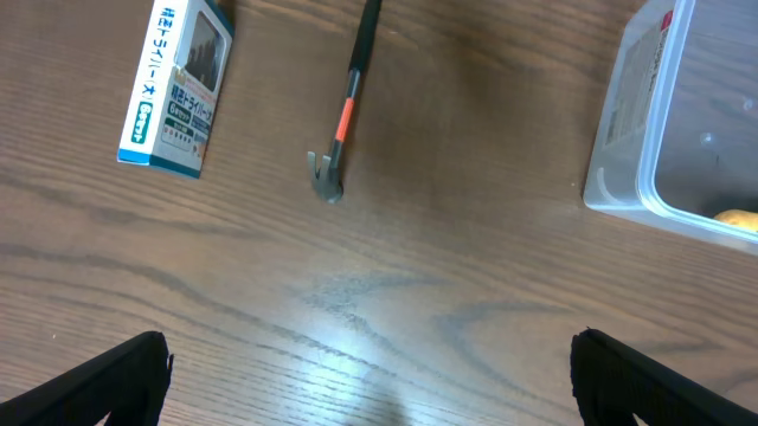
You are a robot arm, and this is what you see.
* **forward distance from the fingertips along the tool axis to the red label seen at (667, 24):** 6.7 inches
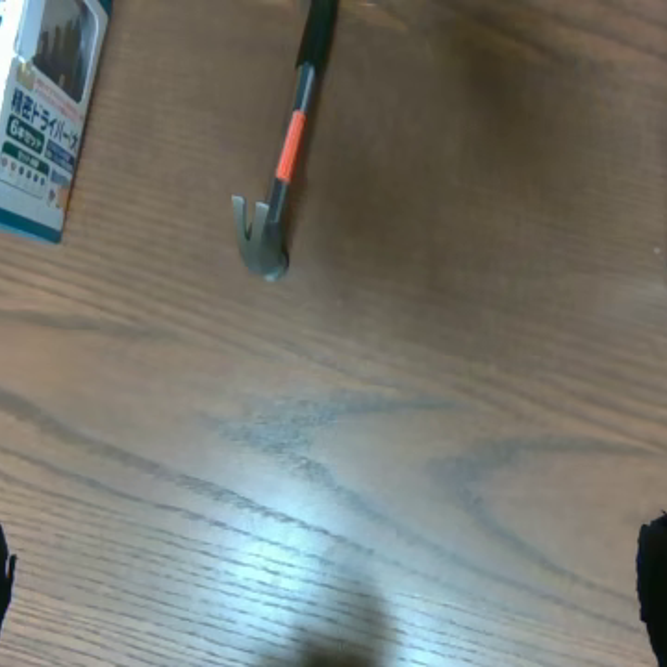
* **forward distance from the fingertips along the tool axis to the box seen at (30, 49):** 8.1 inches
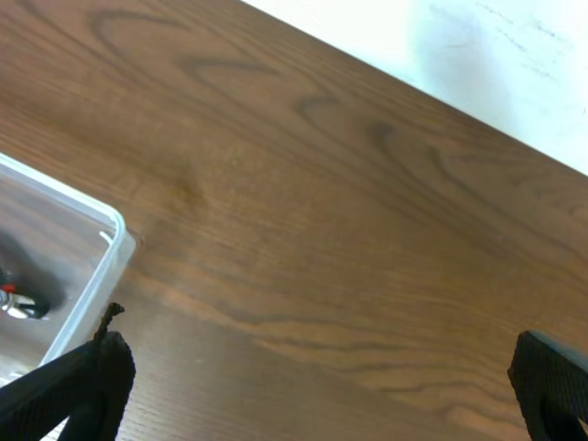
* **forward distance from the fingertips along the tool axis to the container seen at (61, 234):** 10.6 inches
